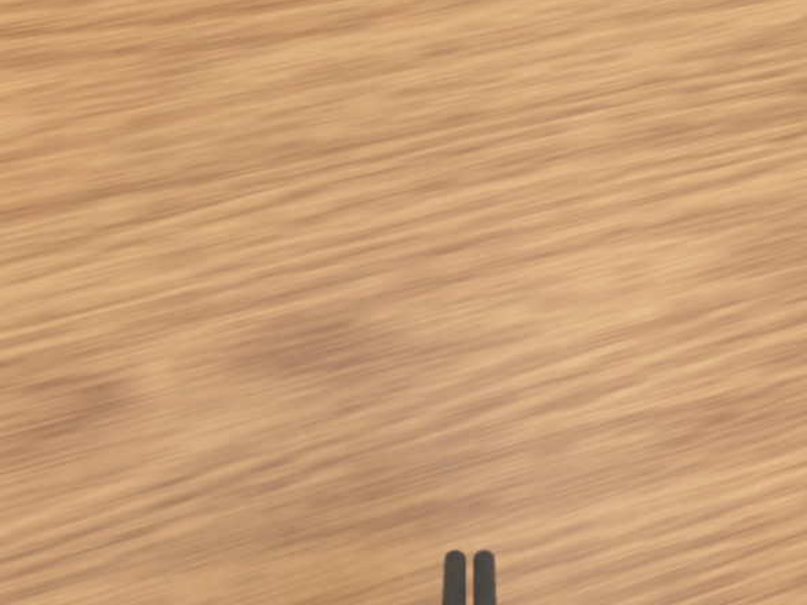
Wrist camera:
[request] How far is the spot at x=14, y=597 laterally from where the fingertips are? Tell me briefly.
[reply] That's 104 millimeters to the left.
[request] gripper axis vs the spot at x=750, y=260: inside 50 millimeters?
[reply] no
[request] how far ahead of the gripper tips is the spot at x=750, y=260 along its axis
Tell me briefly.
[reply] 123 millimeters from the fingertips.
